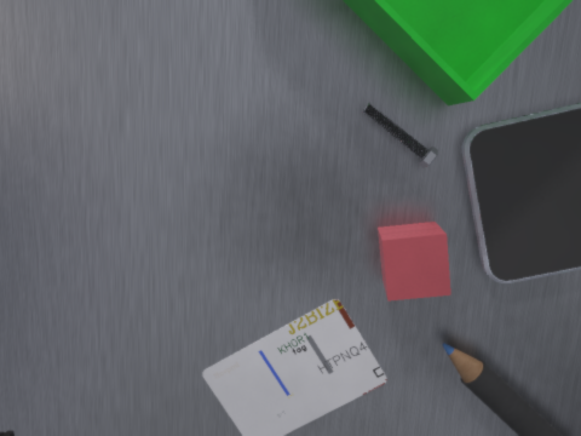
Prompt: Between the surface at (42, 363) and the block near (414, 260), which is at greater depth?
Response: the surface at (42, 363)

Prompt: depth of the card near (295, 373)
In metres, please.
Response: approx. 0.255 metres

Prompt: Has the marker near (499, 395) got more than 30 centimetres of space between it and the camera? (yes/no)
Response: no

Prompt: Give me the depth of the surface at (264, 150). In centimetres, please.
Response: approx. 23.6 centimetres

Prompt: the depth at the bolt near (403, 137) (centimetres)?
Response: approx. 22.0 centimetres

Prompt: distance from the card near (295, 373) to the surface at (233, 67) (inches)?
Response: approx. 6.3 inches

